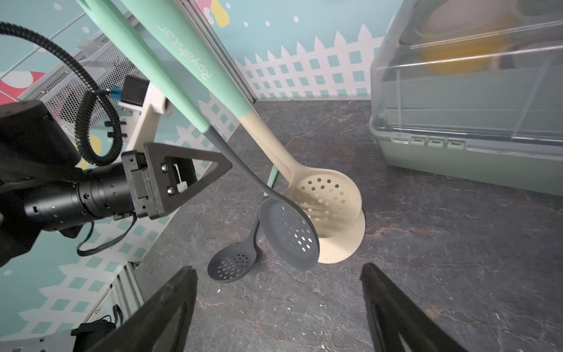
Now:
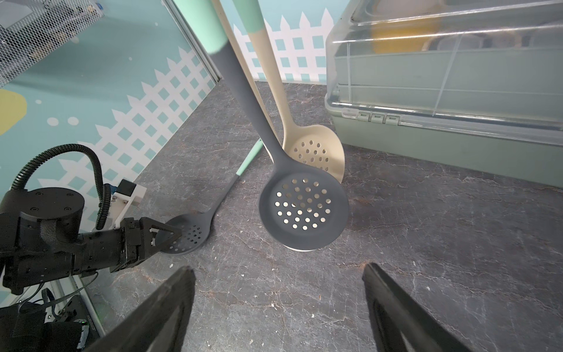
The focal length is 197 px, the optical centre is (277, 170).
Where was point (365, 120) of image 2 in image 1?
[421, 145]
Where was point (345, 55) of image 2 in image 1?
[394, 80]
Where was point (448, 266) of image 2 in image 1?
[549, 325]
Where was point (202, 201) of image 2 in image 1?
[245, 225]
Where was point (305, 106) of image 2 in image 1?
[344, 124]
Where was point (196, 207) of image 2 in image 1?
[239, 232]
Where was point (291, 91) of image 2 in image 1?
[327, 108]
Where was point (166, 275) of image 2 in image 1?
[214, 299]
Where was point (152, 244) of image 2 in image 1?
moved
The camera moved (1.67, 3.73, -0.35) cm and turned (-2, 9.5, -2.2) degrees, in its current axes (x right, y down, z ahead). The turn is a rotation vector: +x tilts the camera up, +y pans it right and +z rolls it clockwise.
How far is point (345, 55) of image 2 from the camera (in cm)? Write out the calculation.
Match in image 1: (394, 80)
Lens distortion: small, but non-square pixels can throw off triangulation
Depth ~ 27.5 cm
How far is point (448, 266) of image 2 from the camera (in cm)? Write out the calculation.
Match in image 1: (549, 325)
Lens distortion: small, but non-square pixels can throw off triangulation
Depth ~ 27.0 cm
